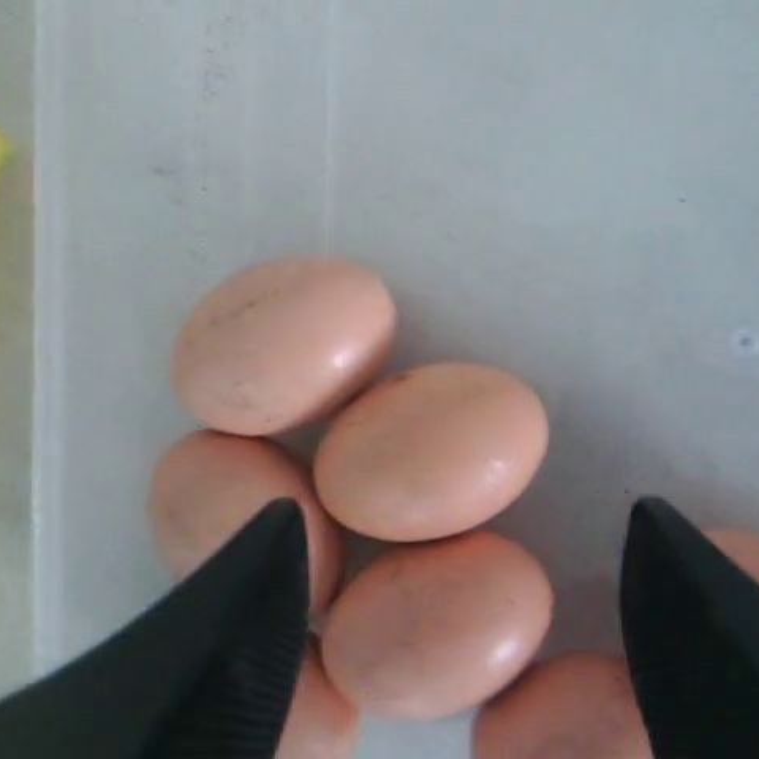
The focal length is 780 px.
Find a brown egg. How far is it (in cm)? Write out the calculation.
Location: (443, 620)
Edge pixels: (324, 650), (552, 605)
Size in pixels = √((552 - 324)² + (650 - 605)²) = 232 px
Physical size ≈ 5.1 cm
Distance from the camera = focal length · physical size / size in pixels = 780 · 5.1 / 232 = 17.1 cm
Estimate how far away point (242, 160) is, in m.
0.226
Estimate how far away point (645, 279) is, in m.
0.207
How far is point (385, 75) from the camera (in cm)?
21.7
